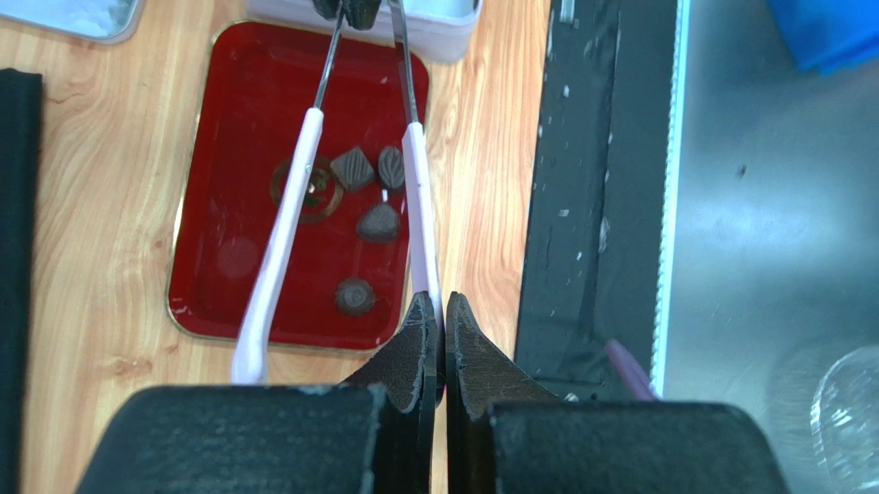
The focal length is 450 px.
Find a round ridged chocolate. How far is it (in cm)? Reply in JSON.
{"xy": [355, 297], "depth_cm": 33.7}
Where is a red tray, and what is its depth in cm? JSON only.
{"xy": [266, 57], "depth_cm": 34.9}
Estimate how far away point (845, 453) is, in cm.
38.6
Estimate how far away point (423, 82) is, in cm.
35.2
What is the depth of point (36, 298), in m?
0.31
